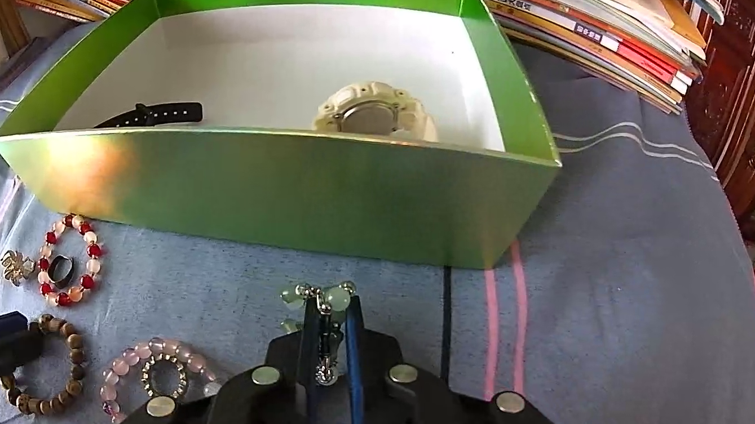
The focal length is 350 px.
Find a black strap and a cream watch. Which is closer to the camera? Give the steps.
Black strap: at (154, 116), depth ≈ 19.7 cm
Cream watch: at (374, 116), depth ≈ 17.0 cm
Comparison: 17.0 < 19.7
Answer: cream watch
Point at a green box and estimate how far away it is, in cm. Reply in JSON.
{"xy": [283, 203], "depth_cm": 12.9}
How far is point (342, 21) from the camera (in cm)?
25.0
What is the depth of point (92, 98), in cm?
20.2
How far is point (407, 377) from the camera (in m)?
0.075
